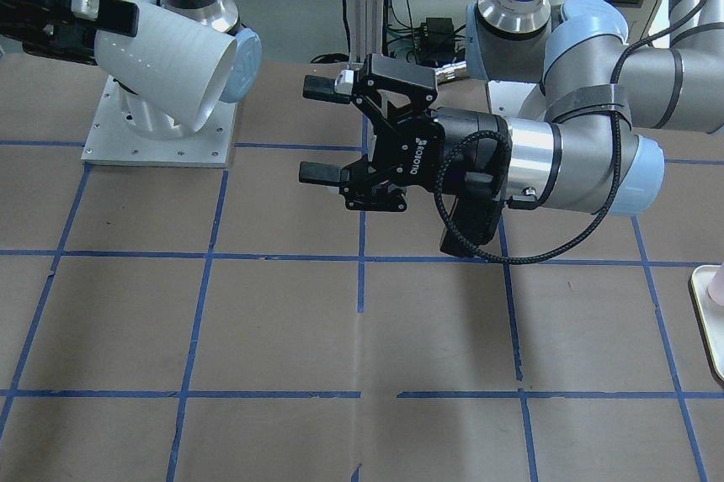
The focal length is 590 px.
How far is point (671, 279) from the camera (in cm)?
98.0
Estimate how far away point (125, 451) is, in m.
0.80
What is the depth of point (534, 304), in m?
0.94
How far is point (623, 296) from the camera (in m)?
0.95
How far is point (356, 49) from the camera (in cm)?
115.3
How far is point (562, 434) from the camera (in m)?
0.84
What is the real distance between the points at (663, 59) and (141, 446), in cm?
77.7
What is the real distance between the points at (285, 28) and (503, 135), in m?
2.11
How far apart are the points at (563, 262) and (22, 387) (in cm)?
84.4
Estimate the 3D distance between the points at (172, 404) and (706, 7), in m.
0.80
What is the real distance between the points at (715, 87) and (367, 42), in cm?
75.7
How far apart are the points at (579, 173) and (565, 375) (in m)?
0.44
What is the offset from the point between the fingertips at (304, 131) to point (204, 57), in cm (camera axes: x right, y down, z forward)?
-5.9, -3.0, -8.1
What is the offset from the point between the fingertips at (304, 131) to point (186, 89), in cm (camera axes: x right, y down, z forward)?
-7.3, -0.8, -7.7
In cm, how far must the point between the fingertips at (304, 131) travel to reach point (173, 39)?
12.3
